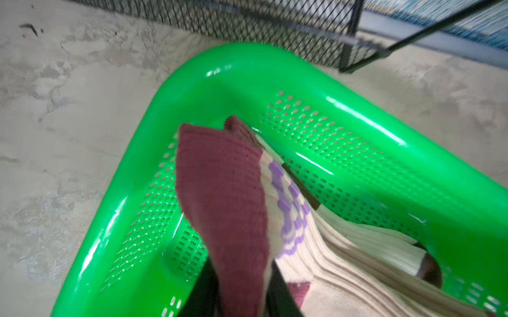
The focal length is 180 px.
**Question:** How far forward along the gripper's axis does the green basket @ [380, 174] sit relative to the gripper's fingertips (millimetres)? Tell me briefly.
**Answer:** About 75 millimetres, forward only.

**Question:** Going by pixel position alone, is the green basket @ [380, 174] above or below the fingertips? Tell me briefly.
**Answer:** The green basket @ [380, 174] appears above the fingertips in the picture.

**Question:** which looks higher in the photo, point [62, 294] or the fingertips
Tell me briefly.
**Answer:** The fingertips are higher in the photo.

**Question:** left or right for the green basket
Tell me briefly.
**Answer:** The green basket? right.

